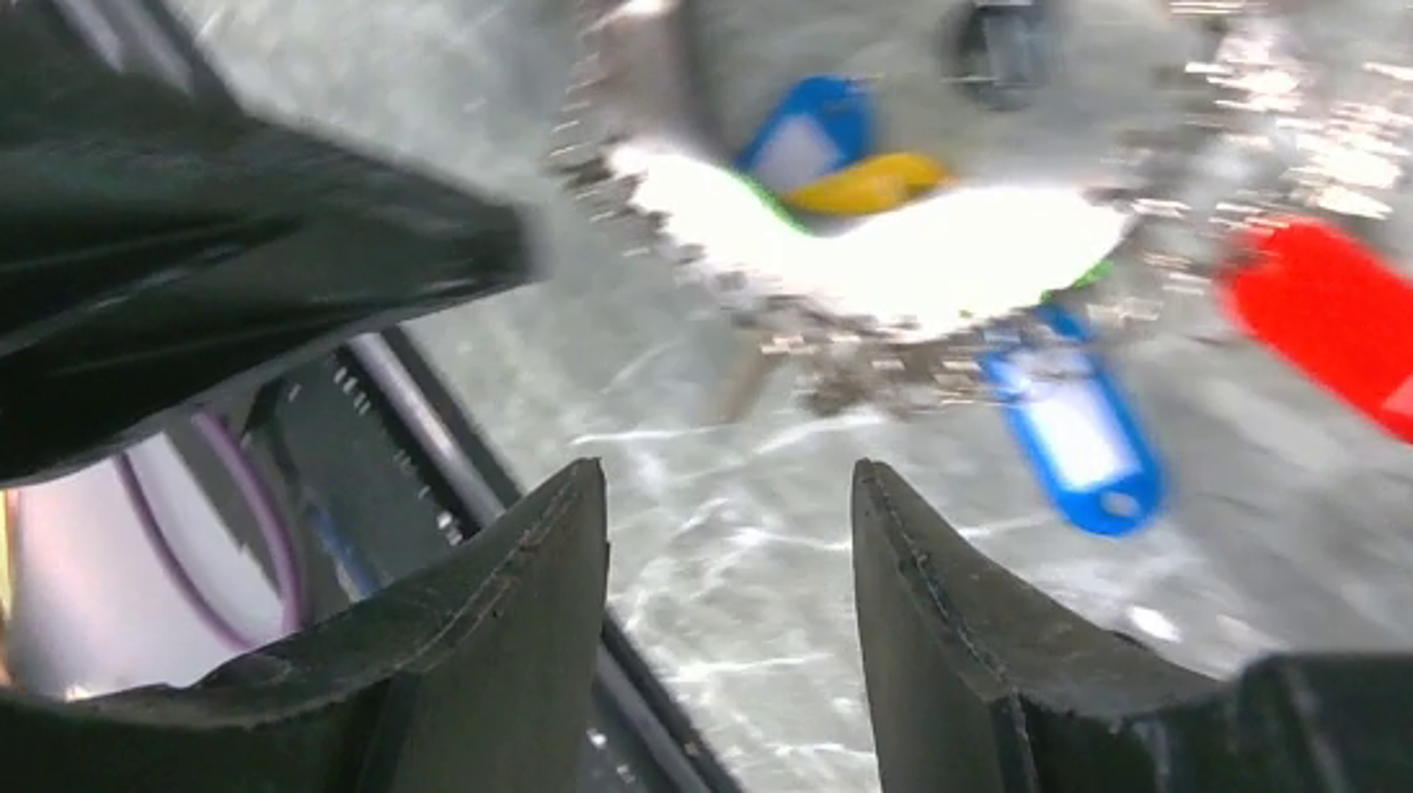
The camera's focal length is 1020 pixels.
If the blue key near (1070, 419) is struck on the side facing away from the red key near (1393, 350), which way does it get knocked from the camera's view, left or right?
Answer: right
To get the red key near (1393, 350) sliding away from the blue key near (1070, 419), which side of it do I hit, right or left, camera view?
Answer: left
